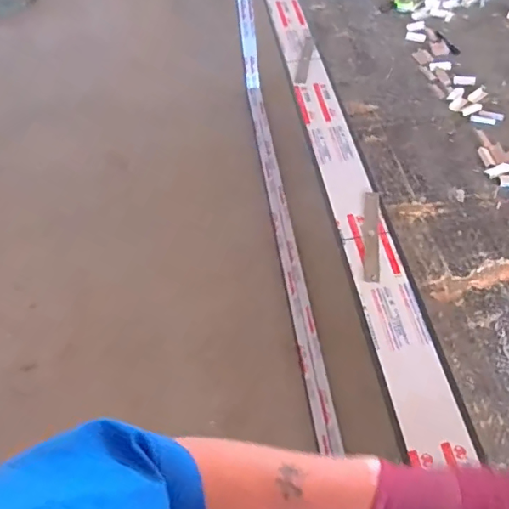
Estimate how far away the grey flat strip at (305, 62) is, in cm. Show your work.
Opposite edges: (311, 37), (298, 83)
True span ≈ 9.4 cm
Span in the image = √((311 - 298)² + (83 - 37)²) = 48 px
Focal length ≈ 480 px
Depth = focal length × true span / span in the image = 480 × 9.4 / 48 = 94.0 cm
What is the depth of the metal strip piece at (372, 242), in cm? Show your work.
Opposite edges: (371, 191), (369, 282)
True span ≈ 12.5 cm
Span in the image = √((371 - 369)² + (282 - 191)²) = 91 px
Depth = focal length × true span / span in the image = 480 × 12.5 / 91 = 65.9 cm
